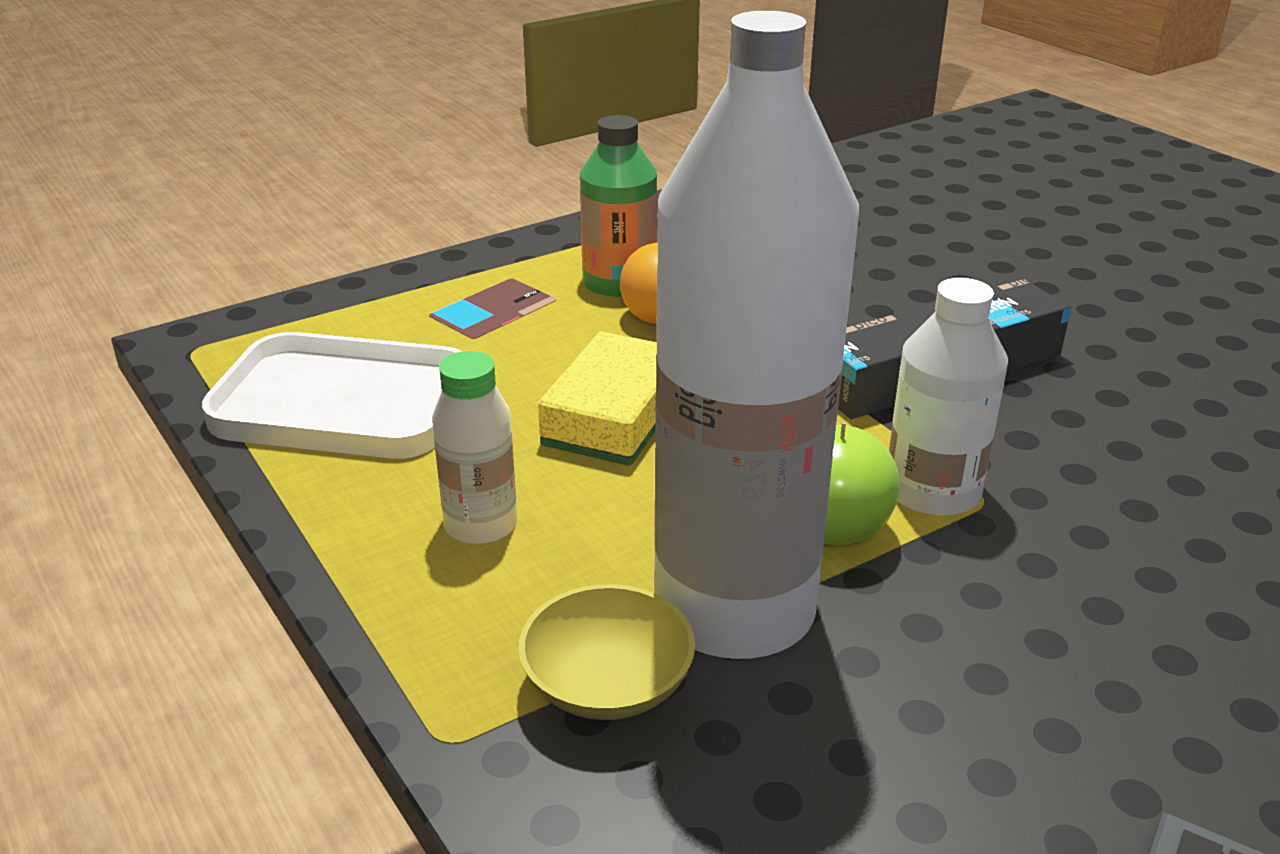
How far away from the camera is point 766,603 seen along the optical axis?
2.012ft

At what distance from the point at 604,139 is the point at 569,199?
1884 millimetres

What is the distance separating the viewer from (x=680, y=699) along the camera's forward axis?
0.61 meters

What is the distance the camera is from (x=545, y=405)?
773mm

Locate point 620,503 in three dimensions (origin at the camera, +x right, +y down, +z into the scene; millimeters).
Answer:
(-12, 46, 741)

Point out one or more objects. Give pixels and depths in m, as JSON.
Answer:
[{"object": "tray", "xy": [330, 395], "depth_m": 0.837}, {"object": "bowl", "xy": [606, 650], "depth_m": 0.631}]

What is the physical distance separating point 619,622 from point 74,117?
309.1cm

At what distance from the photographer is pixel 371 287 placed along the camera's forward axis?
978 mm

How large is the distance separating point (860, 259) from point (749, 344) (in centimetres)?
52.0

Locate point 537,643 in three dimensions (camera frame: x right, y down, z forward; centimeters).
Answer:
(-5.1, 10.9, 61.7)

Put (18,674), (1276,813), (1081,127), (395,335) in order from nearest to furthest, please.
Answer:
(1276,813) → (395,335) → (1081,127) → (18,674)

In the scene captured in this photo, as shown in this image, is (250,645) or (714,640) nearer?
(714,640)

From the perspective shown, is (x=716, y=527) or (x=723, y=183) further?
(x=716, y=527)

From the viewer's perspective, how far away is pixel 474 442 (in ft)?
2.20

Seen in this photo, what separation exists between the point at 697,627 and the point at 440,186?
2.35 metres

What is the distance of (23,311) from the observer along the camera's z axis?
91.51 inches

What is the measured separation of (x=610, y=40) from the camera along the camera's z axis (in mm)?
3009

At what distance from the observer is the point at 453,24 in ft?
12.86
